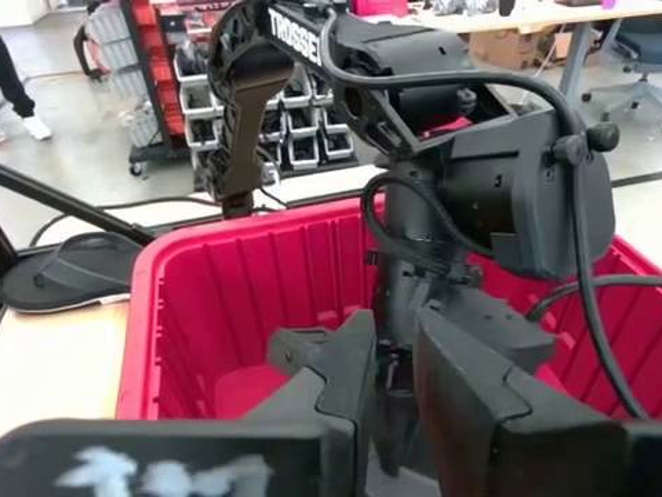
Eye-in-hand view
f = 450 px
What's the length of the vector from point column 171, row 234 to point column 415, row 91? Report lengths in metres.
0.293
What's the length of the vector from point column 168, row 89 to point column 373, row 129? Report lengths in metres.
2.887
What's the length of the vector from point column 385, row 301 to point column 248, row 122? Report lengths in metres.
0.315
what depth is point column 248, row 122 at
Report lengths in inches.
19.6
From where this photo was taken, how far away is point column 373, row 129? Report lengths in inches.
9.7
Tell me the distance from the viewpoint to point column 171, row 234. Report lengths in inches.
17.4
